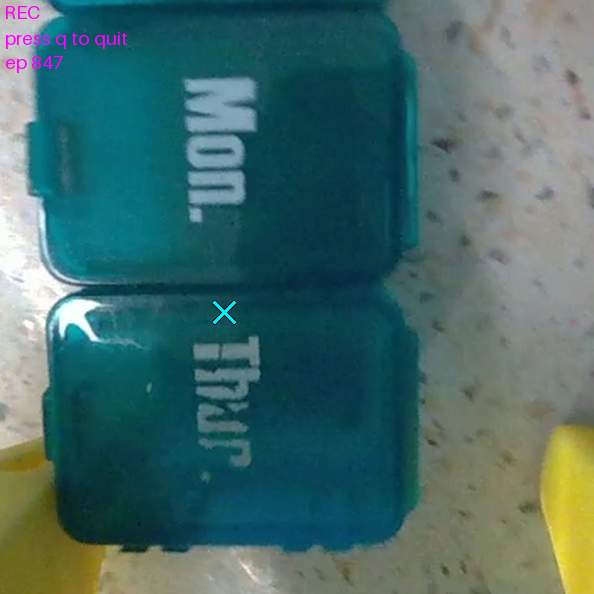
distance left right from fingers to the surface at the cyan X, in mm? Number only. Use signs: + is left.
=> 11
